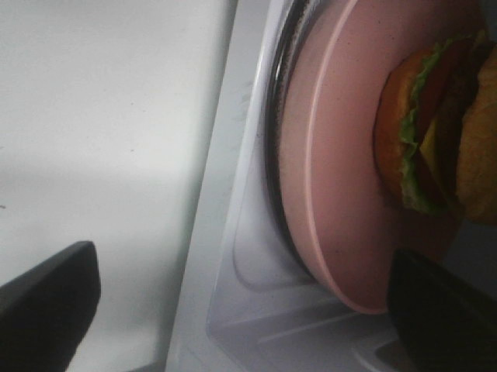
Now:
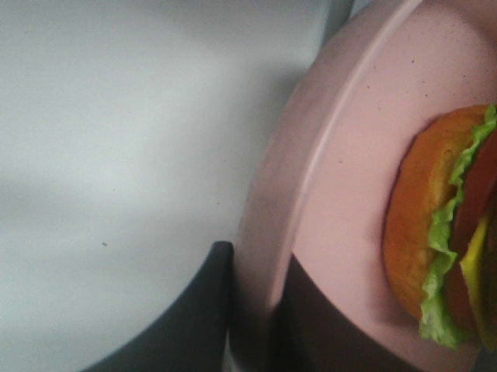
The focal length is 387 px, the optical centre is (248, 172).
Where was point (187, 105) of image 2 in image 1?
[96, 54]
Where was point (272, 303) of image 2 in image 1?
moved
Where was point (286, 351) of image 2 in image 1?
on the gripper
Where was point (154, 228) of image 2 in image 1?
[78, 187]
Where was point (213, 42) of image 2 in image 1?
out of view
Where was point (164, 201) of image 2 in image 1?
[85, 159]
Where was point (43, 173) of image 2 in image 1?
out of view
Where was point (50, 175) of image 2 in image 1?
out of view
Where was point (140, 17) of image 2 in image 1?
out of view
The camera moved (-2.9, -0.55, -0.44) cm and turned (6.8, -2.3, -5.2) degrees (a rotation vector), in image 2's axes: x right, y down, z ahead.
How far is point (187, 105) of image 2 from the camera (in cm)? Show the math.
Same point in image 1: (96, 54)
Lens distortion: small
With the camera's turn undone = (96, 54) rotated by (-6.8, 2.3, 5.2) degrees = (127, 92)
Parallax in x = 127 - 187 = -60 px
Pixels from centre = 127 - 248 = -121 px
Depth = (focal length × move right - pixels from centre × move ahead) / parallax = (387 × (-2.9) - (-121) × (-0.44)) / (-60) = (-1122.3 - 53.24) / (-60) = -1175.54 / (-60) = 19.6 cm
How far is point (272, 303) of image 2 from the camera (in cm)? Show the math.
Same point in image 1: it moved, so can't triangulate
Estimated depth ≈ 8.2 cm
